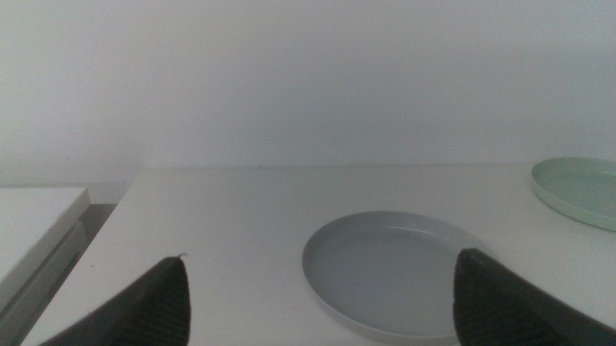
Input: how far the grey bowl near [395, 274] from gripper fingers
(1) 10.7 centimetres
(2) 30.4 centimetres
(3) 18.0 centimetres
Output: 2
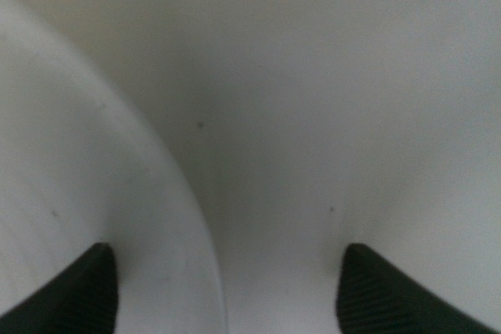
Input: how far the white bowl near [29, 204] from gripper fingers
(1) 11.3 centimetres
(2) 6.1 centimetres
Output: 2
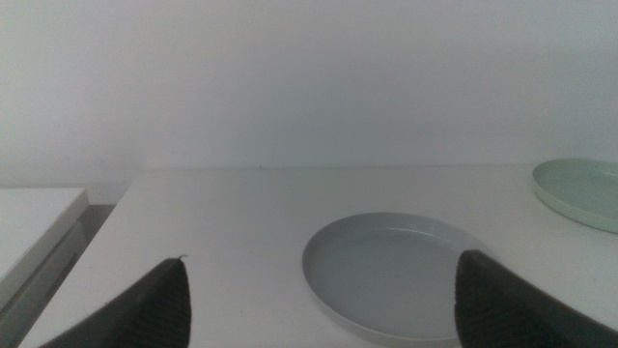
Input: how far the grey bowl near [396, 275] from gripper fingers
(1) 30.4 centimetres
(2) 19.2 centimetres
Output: 1
